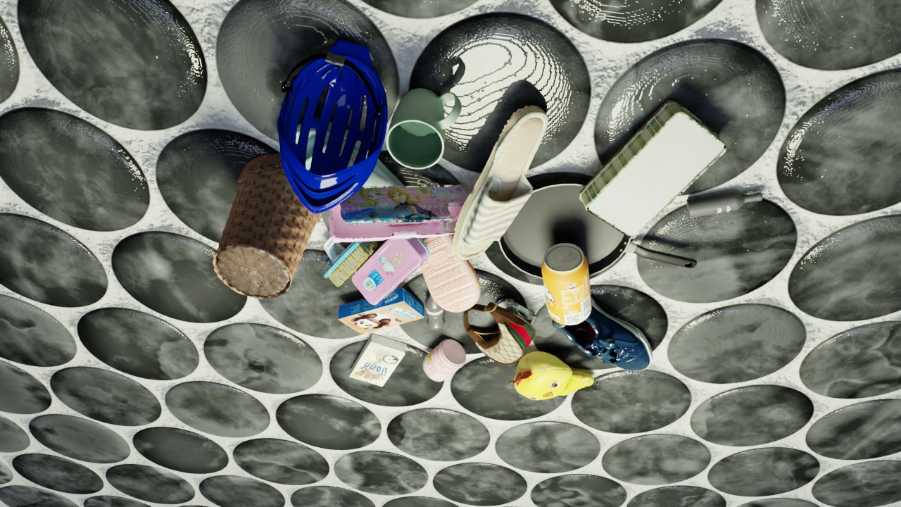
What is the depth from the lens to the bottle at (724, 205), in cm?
105.1
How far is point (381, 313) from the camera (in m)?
1.27
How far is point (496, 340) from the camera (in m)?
1.25
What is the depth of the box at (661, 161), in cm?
98.8
